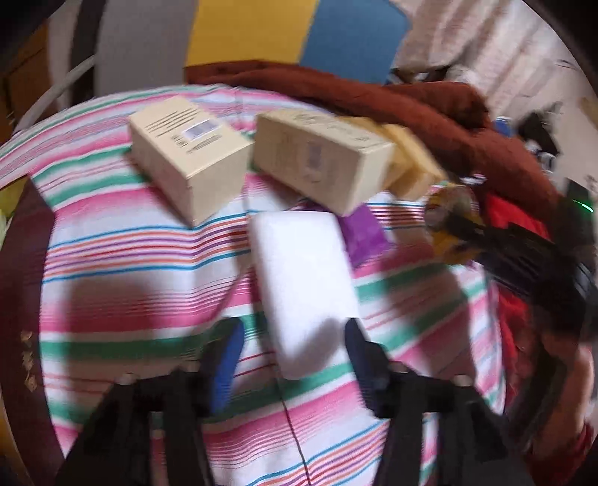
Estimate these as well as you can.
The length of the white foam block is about 96 millimetres.
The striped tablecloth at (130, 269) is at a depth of 125 millimetres.
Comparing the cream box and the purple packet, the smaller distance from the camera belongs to the cream box.
